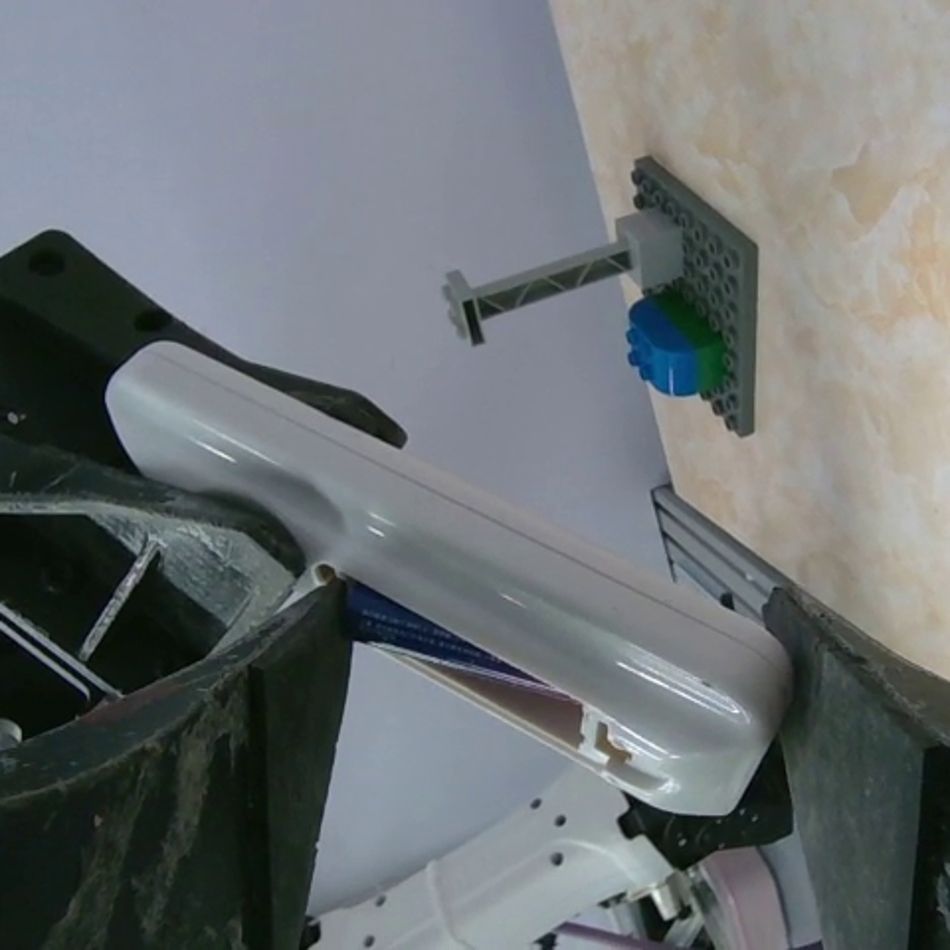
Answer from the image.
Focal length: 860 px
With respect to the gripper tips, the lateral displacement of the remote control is 0.7 in left.
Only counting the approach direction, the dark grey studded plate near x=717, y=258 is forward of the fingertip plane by 11.9 in.
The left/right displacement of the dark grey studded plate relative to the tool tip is 2.9 in right.
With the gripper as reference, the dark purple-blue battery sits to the left.
